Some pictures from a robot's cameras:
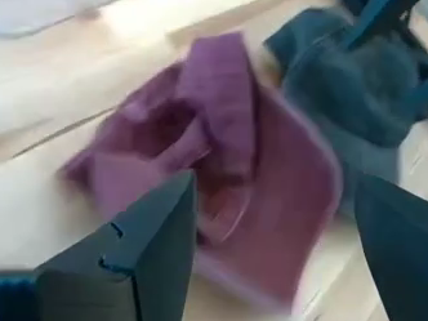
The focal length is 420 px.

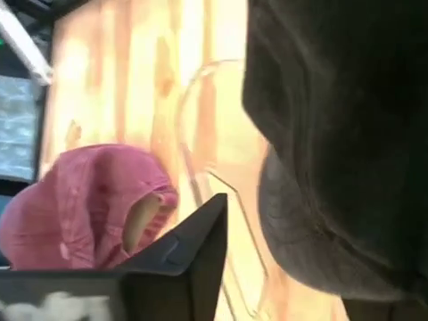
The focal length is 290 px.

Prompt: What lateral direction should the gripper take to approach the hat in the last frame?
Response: left

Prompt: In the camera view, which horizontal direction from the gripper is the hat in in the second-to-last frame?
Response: right

